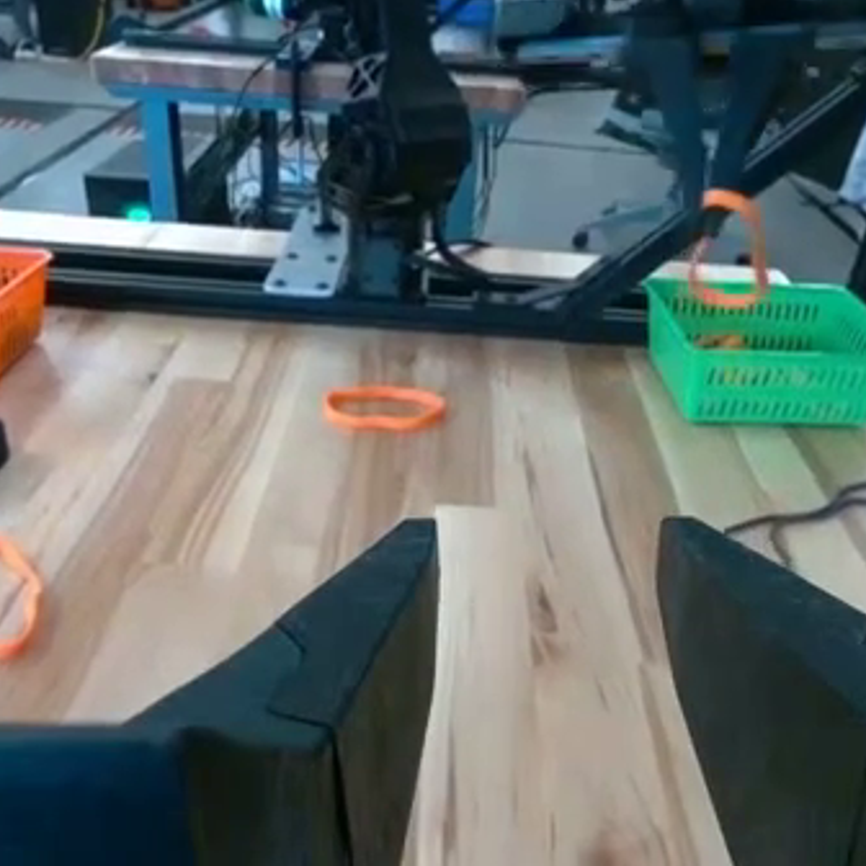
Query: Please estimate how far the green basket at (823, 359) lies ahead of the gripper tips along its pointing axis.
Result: Roughly 389 mm.
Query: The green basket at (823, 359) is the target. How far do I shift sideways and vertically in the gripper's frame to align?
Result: Move 195 mm right and 85 mm down.
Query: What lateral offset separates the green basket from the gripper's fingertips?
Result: Around 195 mm right.
